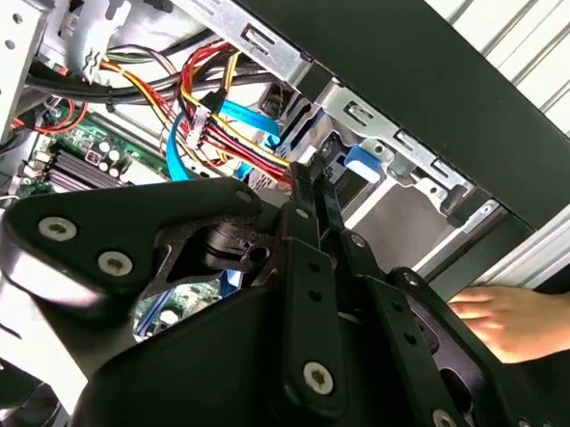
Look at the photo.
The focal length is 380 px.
Seen from the camera, the spot at (x=121, y=260) lies at a depth of 3 inches.
Looking through the camera, the spot at (x=534, y=41) is about 12 inches away.
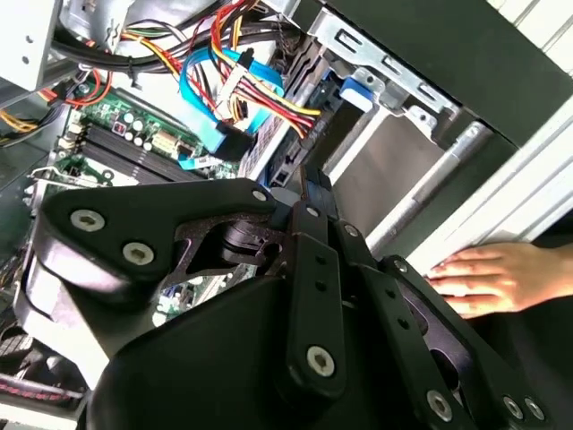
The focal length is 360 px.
Seen from the camera, the spot at (x=365, y=260) lies at a depth of 5 inches.
Looking through the camera, the spot at (x=483, y=276) is about 17 inches away.
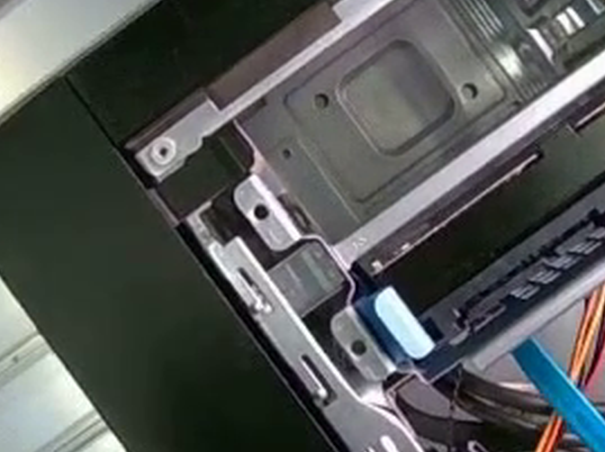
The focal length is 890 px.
Seen from the camera, the spot at (x=248, y=351) lies at a depth of 7 inches.
Looking through the camera, the spot at (x=324, y=439) is about 7 inches away.
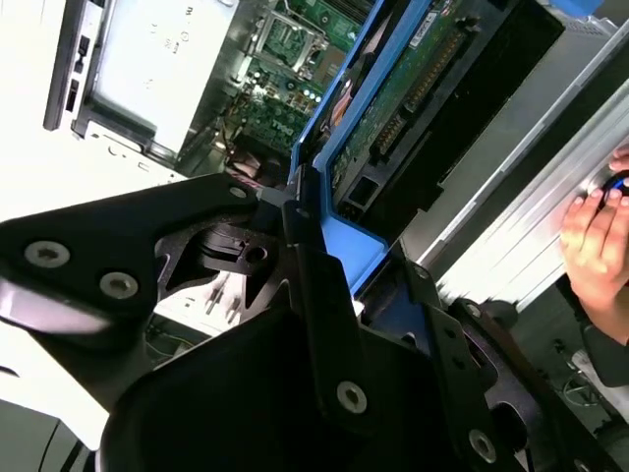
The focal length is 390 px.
Seen from the camera, the spot at (x=294, y=23) lies at a depth of 15 inches.
Looking through the camera, the spot at (x=495, y=169) is about 12 inches away.
